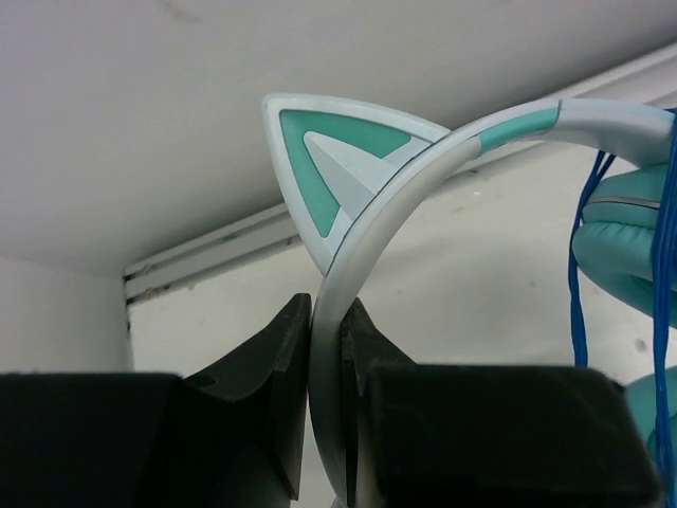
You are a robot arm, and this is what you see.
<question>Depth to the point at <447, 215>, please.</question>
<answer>Depth: 36.3 centimetres.</answer>
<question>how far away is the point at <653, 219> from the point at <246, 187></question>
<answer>Just about 37.3 centimetres.</answer>
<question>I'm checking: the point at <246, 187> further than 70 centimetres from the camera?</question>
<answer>Nope</answer>
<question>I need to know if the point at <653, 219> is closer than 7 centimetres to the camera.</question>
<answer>Nope</answer>
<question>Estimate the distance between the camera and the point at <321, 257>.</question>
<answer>About 11.8 centimetres from the camera.</answer>
